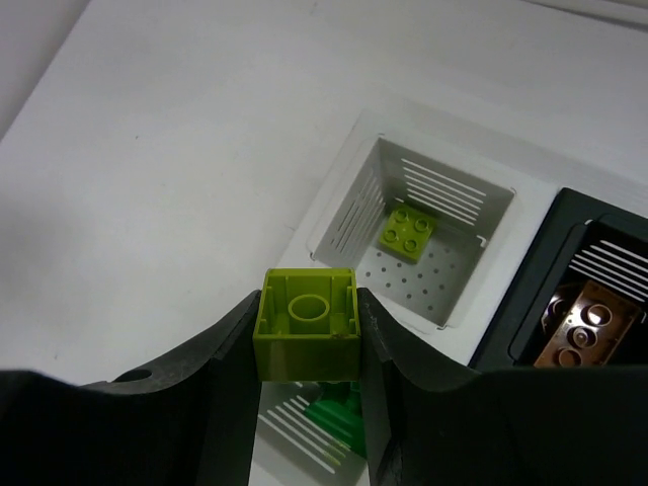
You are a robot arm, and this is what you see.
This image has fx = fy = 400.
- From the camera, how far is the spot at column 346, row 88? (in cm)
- 37.1 centimeters
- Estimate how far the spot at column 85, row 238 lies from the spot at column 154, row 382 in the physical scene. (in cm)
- 41.5 centimeters
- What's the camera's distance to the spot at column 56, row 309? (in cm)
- 40.8 centimeters
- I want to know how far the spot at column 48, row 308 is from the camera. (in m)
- 0.411 meters
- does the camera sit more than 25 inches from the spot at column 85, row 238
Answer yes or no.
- no
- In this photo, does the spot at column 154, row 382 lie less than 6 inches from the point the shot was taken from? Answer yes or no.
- yes
